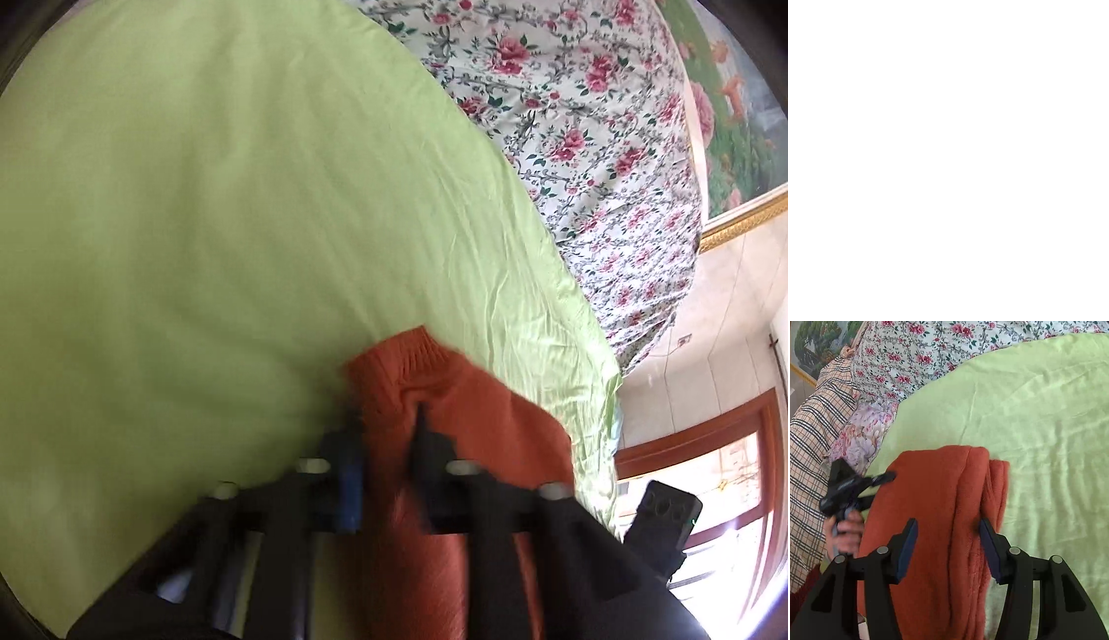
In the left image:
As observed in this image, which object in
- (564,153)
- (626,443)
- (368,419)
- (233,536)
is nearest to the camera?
(233,536)

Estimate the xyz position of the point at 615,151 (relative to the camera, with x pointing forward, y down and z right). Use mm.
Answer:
(258, -234, 294)

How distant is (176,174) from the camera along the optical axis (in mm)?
82

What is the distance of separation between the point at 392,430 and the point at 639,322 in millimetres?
887

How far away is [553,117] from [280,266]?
344mm

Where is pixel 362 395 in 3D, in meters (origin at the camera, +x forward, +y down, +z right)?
(0.115, 0.024, -0.010)

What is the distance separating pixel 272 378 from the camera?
0.333 ft

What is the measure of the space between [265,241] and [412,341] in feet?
0.24

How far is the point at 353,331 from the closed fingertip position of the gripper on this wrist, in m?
0.04

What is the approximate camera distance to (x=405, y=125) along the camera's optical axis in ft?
0.63

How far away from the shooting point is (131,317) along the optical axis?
0.221 ft

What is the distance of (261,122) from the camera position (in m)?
0.11

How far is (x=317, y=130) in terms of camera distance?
138 mm

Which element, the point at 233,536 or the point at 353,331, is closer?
the point at 233,536

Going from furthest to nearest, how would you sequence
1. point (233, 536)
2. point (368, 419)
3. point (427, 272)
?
point (427, 272), point (368, 419), point (233, 536)

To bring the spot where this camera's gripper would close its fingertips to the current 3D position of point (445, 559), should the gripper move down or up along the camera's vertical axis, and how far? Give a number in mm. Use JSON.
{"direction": "down", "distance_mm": 49}

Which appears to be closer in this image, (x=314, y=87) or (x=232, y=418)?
(x=232, y=418)

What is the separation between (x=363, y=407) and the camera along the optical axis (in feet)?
0.37

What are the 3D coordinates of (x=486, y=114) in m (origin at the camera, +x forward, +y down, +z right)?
(0.266, -0.245, 0.111)

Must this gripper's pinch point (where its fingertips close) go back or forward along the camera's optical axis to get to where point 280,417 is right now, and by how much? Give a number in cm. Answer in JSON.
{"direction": "back", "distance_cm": 3.1}

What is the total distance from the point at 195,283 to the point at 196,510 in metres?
0.07

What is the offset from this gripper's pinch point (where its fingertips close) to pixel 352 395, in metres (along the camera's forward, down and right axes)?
(-0.002, -0.007, -0.015)

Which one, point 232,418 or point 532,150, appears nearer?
point 232,418

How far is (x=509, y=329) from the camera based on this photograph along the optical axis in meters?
0.27

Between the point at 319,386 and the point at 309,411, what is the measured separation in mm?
11

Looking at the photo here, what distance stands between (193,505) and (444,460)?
0.266 feet

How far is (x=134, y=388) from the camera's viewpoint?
64 millimetres
